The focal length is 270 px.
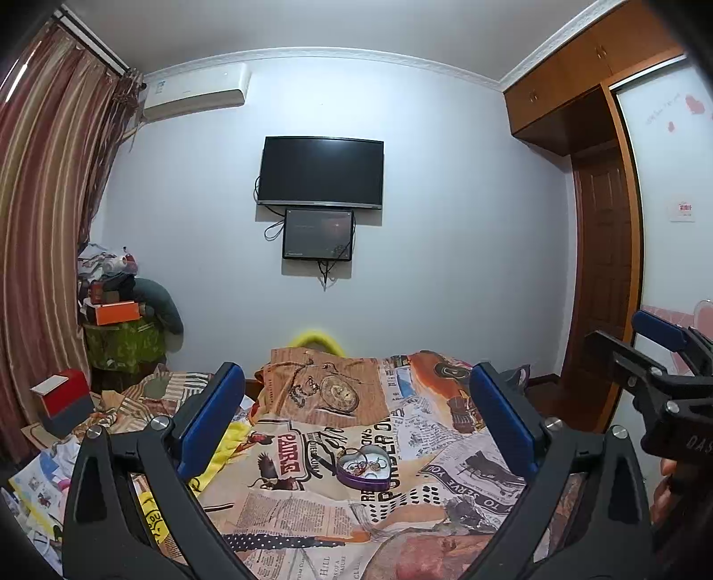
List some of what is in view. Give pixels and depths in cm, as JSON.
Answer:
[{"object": "newspaper-print bedspread", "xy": [312, 500], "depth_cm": 33.6}, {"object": "purple heart-shaped box", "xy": [363, 467], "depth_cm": 41.4}, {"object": "black TV", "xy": [321, 172], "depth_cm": 150.1}]

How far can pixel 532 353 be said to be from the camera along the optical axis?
1.870 m

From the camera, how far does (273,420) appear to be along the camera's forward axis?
0.642m

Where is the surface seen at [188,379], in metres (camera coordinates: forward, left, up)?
(0.965, 0.725, -0.394)

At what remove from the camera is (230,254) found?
1542 mm

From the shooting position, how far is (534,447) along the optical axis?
6.1cm

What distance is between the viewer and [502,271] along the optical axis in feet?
5.779

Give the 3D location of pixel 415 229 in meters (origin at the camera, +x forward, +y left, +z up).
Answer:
(1.664, -0.368, 0.360)

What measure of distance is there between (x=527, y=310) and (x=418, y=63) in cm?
209.2

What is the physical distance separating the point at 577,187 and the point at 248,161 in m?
2.568

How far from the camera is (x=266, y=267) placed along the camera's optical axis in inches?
62.16

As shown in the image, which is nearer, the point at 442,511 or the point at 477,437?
the point at 442,511

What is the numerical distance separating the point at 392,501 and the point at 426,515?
0.262 ft

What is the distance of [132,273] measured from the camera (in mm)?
1219

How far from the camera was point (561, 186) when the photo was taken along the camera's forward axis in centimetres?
178.1

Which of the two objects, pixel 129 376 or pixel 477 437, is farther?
pixel 129 376

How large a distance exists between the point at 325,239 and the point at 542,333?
1.853 meters

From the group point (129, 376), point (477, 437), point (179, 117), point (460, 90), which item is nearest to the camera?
point (477, 437)
